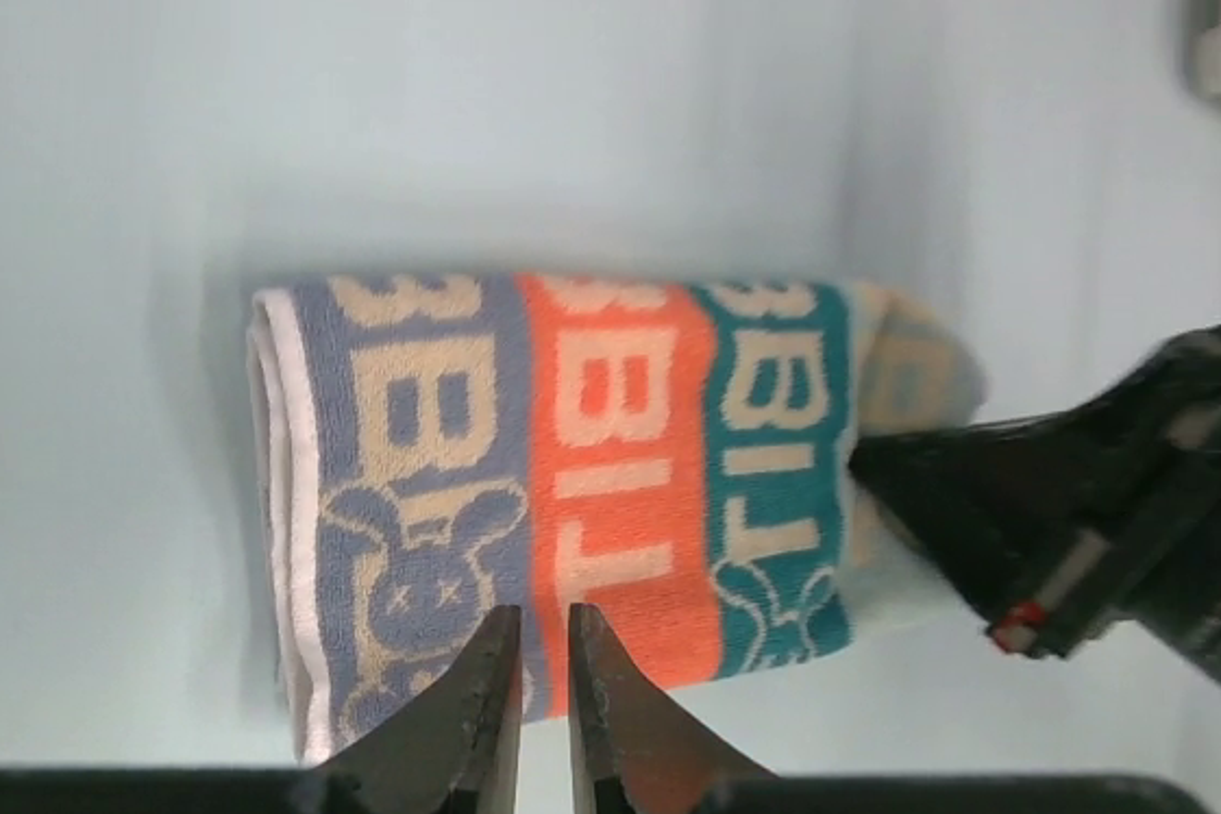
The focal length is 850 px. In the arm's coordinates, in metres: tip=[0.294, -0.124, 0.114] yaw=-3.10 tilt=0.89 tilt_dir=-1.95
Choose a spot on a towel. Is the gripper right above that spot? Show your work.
Towel: at (540, 440)
Where the gripper would land: (395, 550)
Error right in the image ≈ 0.042 m
Error up in the image ≈ 0.029 m
Image right, in the arm's axes = (cos(yaw), sin(yaw)) = (cos(-3.10), sin(-3.10)) = (-0.999, -0.042)
Image up, in the arm's axes = (-sin(yaw), cos(yaw)) = (0.042, -0.999)
Move = error right × image right + error up × image up = 0.042 × (-0.999, -0.042) + 0.029 × (0.042, -0.999) = (-0.041, -0.031) m
Goal = tip + move = (0.294, -0.124) + (-0.041, -0.031) = (0.253, -0.155) m
Length of the move = √((-0.041)² + (-0.031)²) = 0.051 m
Lined up (within 0.02 m)? 0.051 ≥ 0.02, so no
